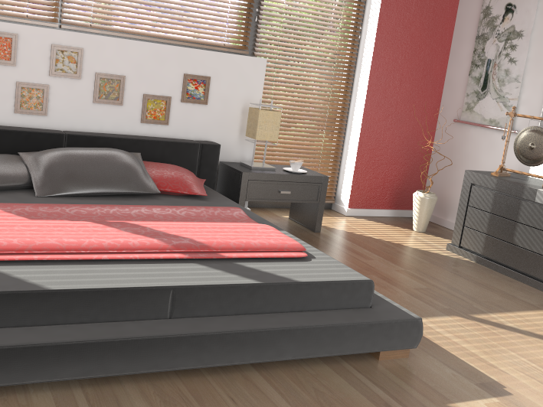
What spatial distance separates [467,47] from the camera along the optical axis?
5.69 m

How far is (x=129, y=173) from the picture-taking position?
3886mm

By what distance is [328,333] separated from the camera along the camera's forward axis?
8.82 feet

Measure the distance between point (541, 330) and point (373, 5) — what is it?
306 centimetres

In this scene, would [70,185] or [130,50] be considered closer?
[70,185]

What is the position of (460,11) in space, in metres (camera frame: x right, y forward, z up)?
(1.60, 5.78, 1.63)

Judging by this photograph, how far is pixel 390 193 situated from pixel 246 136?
5.46 feet

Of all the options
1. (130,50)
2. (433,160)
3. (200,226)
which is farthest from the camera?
(433,160)

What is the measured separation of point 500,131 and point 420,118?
753 mm

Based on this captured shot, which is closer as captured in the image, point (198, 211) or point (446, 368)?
point (446, 368)

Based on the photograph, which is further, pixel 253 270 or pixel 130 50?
pixel 130 50

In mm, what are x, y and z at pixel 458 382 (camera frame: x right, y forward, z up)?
(756, 2785, -724)

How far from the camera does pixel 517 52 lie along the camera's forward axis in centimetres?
521

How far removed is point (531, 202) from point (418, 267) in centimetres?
83

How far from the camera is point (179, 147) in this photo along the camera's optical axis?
4629 millimetres

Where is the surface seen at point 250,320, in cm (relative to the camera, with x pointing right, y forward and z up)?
(-8, 261, -45)

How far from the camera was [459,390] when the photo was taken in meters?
2.71

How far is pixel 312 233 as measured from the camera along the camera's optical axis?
16.3 ft

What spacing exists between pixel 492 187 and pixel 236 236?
230 centimetres

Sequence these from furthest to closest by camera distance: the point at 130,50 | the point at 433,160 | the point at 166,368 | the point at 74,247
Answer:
1. the point at 433,160
2. the point at 130,50
3. the point at 74,247
4. the point at 166,368

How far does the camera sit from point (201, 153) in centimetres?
472

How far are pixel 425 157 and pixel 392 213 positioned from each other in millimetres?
578

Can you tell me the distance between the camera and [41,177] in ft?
12.0
